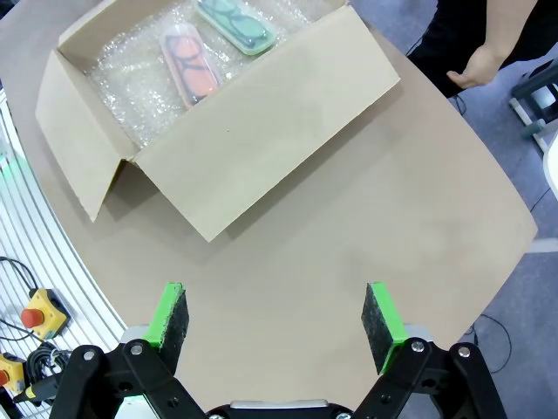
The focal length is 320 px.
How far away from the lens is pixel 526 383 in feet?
3.810

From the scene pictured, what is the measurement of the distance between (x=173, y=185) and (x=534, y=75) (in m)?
1.940

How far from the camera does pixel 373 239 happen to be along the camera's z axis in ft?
1.367

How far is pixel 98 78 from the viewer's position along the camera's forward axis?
431 mm

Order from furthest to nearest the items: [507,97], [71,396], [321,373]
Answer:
[507,97] > [321,373] > [71,396]

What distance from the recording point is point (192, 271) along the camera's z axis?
40.9 cm

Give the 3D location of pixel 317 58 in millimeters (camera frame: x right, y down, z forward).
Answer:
(47, -193, 357)

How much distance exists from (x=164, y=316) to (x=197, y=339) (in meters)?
0.323

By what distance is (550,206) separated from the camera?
1278mm

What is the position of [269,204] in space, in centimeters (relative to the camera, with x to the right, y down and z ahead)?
(-1.3, -1.4, 41.9)

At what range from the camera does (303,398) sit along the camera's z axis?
392mm

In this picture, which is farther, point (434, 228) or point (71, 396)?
point (434, 228)

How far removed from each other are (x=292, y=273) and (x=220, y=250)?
100mm

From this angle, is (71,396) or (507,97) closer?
(71,396)

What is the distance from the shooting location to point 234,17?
42.7 centimetres

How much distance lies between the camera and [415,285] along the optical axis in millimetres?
411

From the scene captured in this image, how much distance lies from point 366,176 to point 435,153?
12.2 centimetres

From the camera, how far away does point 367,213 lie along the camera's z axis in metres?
0.420

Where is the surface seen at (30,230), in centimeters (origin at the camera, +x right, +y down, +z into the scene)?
(-56.1, 3.3, 55.2)

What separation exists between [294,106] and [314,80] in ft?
0.139

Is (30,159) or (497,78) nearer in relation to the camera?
(30,159)

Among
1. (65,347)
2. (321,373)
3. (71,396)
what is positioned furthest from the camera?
(65,347)

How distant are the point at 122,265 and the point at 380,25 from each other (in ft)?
5.311
